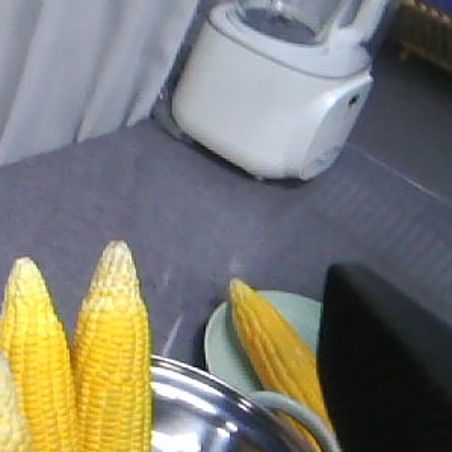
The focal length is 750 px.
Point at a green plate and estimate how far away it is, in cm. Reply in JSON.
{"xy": [229, 365], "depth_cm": 65.3}
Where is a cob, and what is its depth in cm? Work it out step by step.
Pixel: (111, 346)
Opposite edges: (76, 386), (150, 384)
Span in pixels = √((150 − 76)² + (386 − 384)²) = 74 px
Actual span ≈ 4.0 cm
Depth = focal length × actual span / span in pixels = 750 × 4.0 / 74 = 40.5 cm
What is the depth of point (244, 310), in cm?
65.7
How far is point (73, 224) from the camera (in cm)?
78.8
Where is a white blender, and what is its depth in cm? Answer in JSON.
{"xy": [272, 89], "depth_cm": 89.3}
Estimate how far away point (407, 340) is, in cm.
9.2
